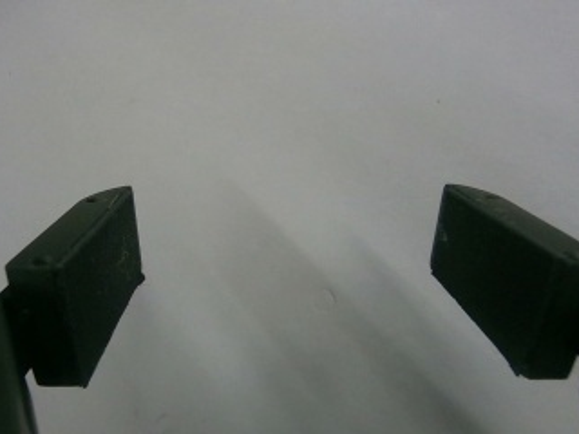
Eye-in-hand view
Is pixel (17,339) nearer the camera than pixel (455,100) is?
yep

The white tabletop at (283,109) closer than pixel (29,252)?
nope

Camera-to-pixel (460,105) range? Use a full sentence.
Measured from the camera, pixel (460,105) is 0.16 m away.

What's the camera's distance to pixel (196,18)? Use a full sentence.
The picture puts pixel (196,18) at a depth of 0.20 m.

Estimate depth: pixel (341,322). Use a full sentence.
From the viewpoint of this photo, pixel (341,322) is 0.12 m away.

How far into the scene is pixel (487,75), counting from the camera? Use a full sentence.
From the lens, pixel (487,75) is about 0.16 m away.

